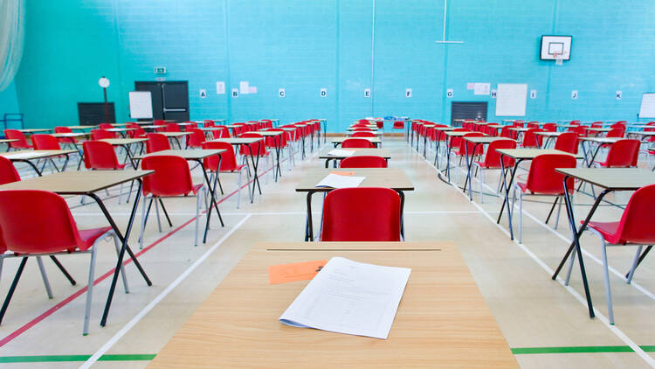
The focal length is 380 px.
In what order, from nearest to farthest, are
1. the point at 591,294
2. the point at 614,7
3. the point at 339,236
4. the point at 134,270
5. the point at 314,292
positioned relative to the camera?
1. the point at 314,292
2. the point at 339,236
3. the point at 591,294
4. the point at 134,270
5. the point at 614,7

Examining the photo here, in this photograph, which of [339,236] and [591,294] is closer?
[339,236]

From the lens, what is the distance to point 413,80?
14109 mm

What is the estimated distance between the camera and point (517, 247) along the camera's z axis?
341 cm

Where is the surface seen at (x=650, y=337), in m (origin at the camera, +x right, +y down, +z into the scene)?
(1.77, 0.84, 2.06)

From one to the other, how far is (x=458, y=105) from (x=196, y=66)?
33.0 ft

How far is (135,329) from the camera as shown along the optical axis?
2189 millimetres

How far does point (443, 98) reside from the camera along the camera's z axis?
46.6 feet

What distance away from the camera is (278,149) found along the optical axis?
263 inches

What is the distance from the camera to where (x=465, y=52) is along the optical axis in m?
13.9

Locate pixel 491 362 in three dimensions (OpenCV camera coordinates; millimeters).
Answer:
(286, 310, 655)

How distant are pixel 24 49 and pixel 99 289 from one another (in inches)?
631

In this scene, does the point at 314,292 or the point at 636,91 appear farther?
the point at 636,91

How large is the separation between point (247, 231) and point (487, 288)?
2.39 metres

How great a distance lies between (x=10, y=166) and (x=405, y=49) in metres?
13.1

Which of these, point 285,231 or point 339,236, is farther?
point 285,231

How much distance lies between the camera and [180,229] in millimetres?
4051

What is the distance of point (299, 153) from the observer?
10172mm

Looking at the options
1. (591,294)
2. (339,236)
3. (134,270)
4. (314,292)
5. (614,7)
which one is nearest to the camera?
(314,292)

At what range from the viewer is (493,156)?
4.97m

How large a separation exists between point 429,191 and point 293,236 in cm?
267

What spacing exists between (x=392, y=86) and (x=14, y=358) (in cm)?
1368

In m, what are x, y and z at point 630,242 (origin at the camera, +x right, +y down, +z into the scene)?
(1.69, 0.32, 2.09)
